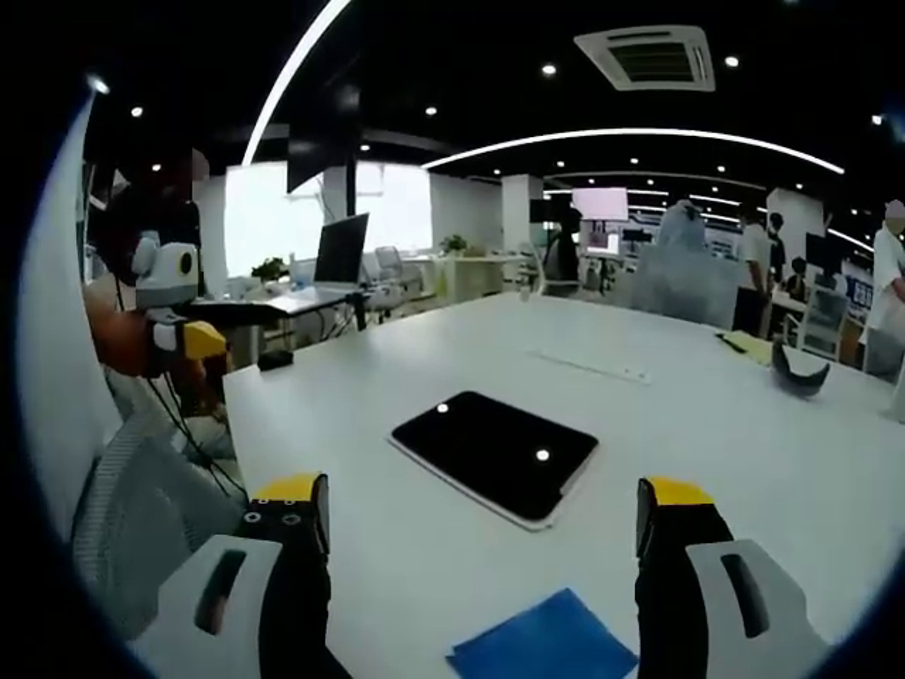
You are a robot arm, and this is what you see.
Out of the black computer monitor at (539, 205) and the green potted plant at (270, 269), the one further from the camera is the black computer monitor.
